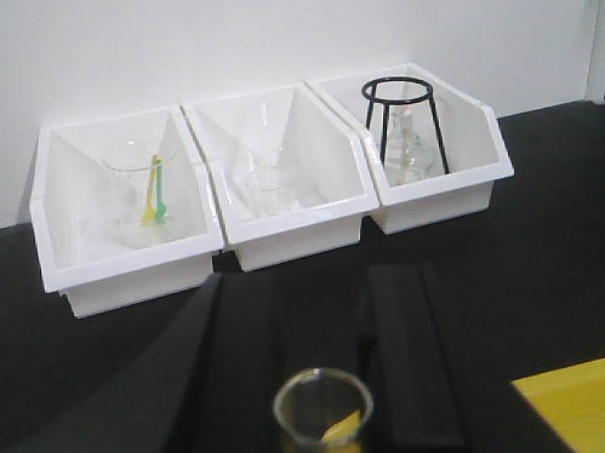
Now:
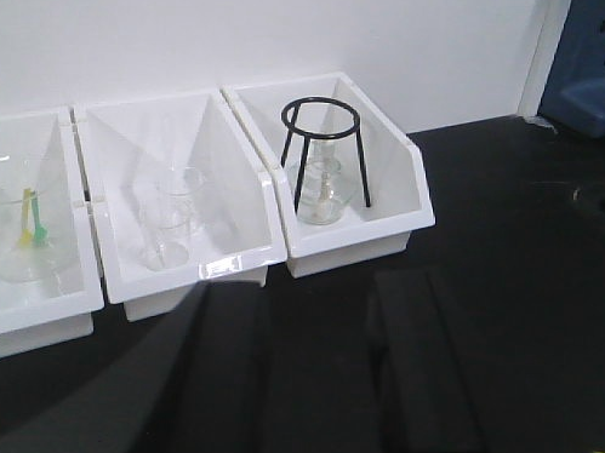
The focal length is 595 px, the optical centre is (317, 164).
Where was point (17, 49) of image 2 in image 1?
[136, 53]
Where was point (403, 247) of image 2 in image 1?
[486, 203]
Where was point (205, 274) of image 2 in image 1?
[307, 220]
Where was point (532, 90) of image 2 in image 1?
[597, 74]
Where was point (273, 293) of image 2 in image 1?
[366, 248]
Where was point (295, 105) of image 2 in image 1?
[372, 85]
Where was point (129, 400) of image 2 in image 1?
on the gripper
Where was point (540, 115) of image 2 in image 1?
out of view
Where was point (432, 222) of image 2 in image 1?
[511, 173]
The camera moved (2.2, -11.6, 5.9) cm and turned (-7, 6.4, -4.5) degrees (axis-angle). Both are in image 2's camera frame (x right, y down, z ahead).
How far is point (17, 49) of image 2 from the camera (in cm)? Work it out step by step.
Match in image 1: (136, 53)
Lens distortion: small
With the camera's turn undone = (136, 53) rotated by (7, -6.4, 4.5) degrees = (66, -49)
Parallax in y = -49 − 49 = -98 px
Pixels from centre = -49 − 164 = -213 px
Depth = (focal length × move down − pixels from centre × move ahead) ÷ parallax = (595 × (-11.6) − (-213) × 5.9) ÷ (-98) = (-6902 − (-1256.7)) ÷ (-98) = -5645.3 ÷ (-98) = 57.6 cm
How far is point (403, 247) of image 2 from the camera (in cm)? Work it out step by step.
Match in image 1: (486, 203)
Lens distortion: small
With the camera's turn undone = (486, 203) rotated by (7, -6.4, 4.5) degrees = (415, 140)
Parallax in y = 140 − 247 = -107 px
Pixels from centre = 140 − 164 = -24 px
Depth = (focal length × move down − pixels from centre × move ahead) ÷ parallax = (595 × (-11.6) − (-24) × 5.9) ÷ (-107) = (-6902 − (-141.6)) ÷ (-107) = -6760.4 ÷ (-107) = 63.2 cm
